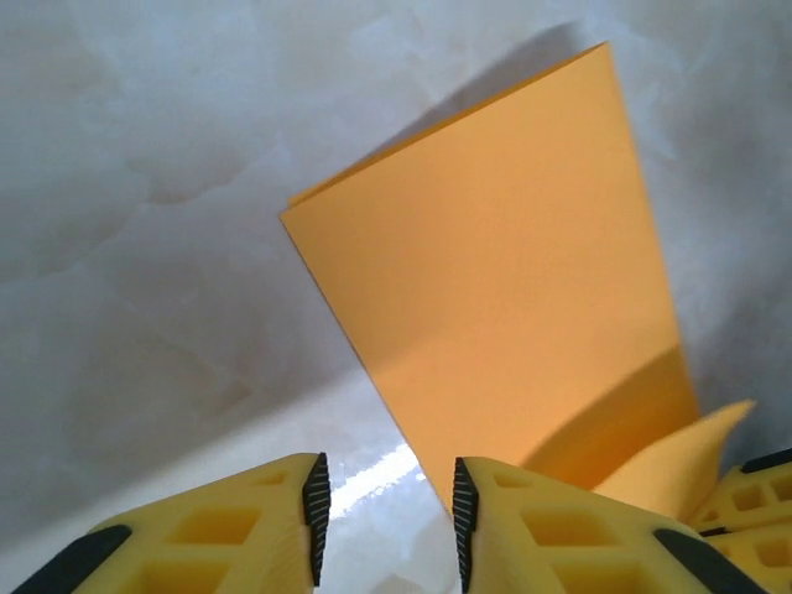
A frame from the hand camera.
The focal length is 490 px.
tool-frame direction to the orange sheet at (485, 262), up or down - Up.
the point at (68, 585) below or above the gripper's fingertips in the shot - Below.
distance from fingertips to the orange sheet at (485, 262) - 2.5 inches.
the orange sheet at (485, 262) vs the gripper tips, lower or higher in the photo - Higher.
